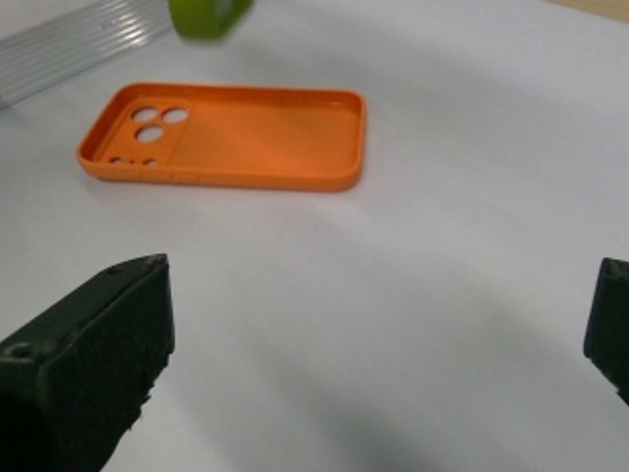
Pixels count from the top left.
**Question:** What distance separates the spot at 109,140 from the camera, in inches? Roughly is fine. Number only.
**Answer:** 10

**Question:** What distance separates the orange case near 225,136 from the camera, in inches? Roughly is fine. Number only.
**Answer:** 10

**Question:** What distance separates the spot at 317,22 from the camera, in inches? Roughly is fine. Number only.
**Answer:** 13

**Question:** What distance separates the spot at 612,144 from the camera, in inches? Roughly is fine. Number only.
**Answer:** 9

**Question:** What distance separates the spot at 553,52 from the camera, in inches? Roughly is fine. Number only.
**Answer:** 11

**Question:** What distance separates the spot at 453,292 from the camera, in inches? Roughly is fine. Number only.
**Answer:** 7

